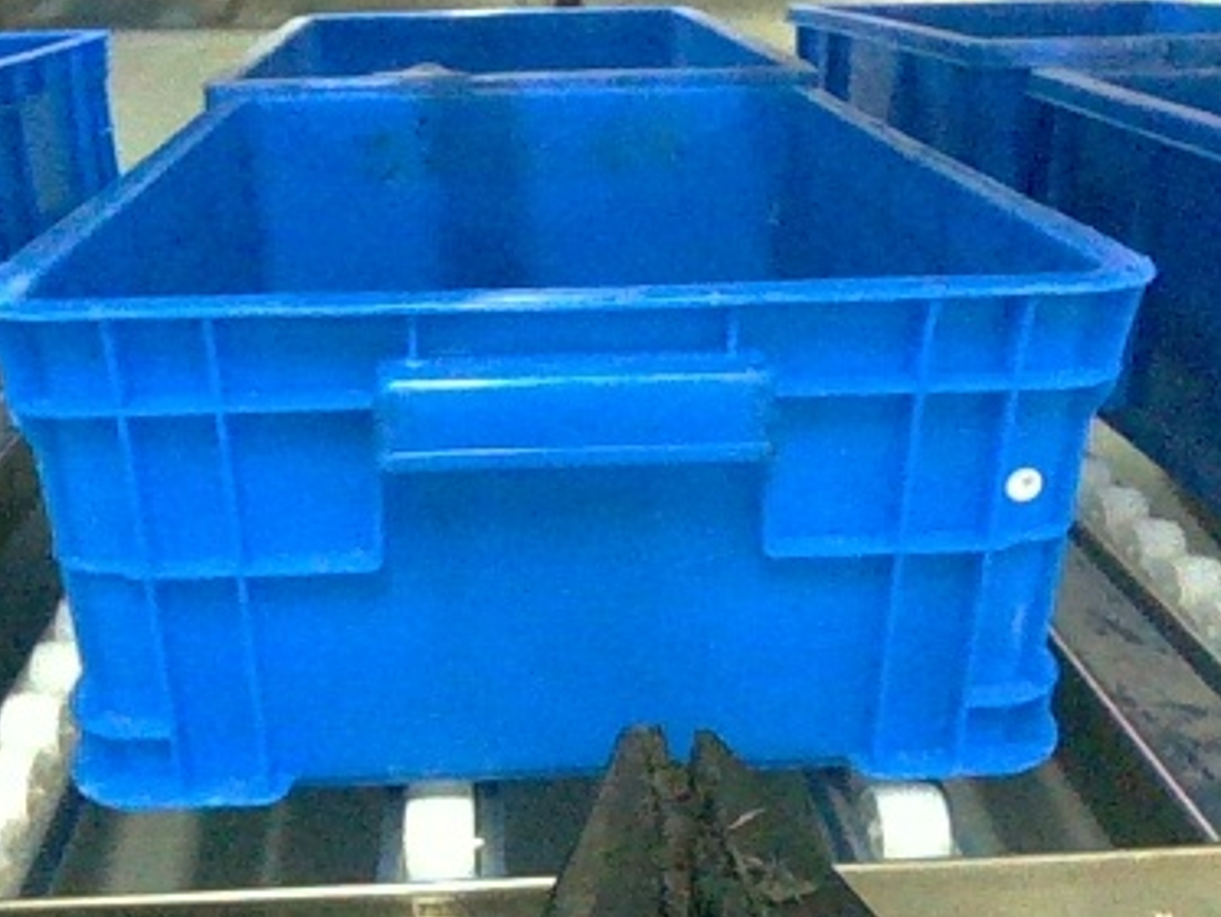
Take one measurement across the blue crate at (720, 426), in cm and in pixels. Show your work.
Actual span ≈ 29.3 cm
Edge pixels: (37, 454), (1090, 412)
Apparent span = √((1090 − 37)² + (454 − 412)²) = 1054 px
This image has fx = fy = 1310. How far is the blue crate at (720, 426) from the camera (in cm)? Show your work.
Depth = focal length × actual span / apparent span = 1310 × 29.3 / 1054 = 36.4 cm
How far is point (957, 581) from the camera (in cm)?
38.7
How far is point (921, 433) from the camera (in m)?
0.365
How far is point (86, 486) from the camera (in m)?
0.363
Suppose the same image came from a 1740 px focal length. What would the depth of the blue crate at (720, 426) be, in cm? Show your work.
Depth = focal length × actual span / apparent span = 1740 × 29.3 / 1054 = 48.4 cm
